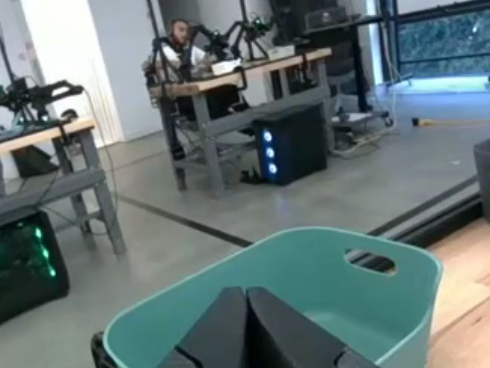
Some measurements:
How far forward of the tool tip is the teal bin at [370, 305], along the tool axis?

Roughly 242 millimetres.

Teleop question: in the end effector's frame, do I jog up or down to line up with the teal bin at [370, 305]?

Down.

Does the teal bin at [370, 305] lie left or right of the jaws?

Right.

